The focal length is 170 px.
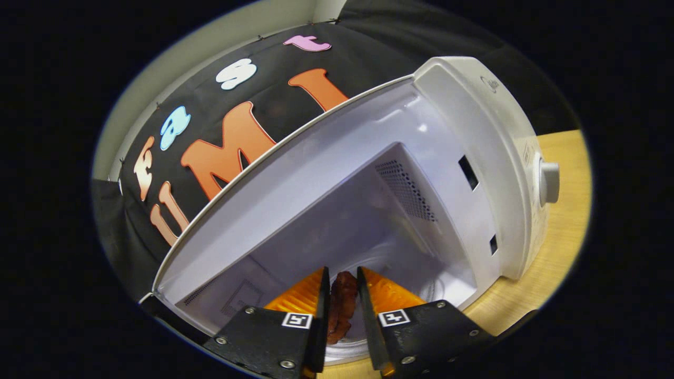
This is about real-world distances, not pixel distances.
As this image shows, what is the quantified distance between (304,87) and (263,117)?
184 millimetres

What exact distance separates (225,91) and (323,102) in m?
0.40

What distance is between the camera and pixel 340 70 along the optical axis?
18.85 inches

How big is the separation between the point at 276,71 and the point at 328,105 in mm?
286

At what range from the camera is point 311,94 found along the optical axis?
458 mm

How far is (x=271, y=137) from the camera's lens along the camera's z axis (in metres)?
0.44

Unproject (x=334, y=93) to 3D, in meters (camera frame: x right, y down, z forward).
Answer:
(-0.015, -0.381, 0.470)

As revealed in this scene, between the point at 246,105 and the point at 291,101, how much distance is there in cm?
15.9

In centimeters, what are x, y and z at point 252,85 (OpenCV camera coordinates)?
(-31.1, -44.4, 42.7)

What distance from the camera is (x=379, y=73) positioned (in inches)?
19.64

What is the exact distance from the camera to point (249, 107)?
1.401 feet

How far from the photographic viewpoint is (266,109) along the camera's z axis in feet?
1.43

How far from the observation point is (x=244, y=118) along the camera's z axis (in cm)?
42.5

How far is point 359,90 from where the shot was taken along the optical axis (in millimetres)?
484

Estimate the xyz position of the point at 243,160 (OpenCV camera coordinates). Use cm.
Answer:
(-27.7, -10.9, 42.6)

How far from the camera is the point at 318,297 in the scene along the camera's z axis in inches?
3.32

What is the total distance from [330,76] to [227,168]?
0.50 meters
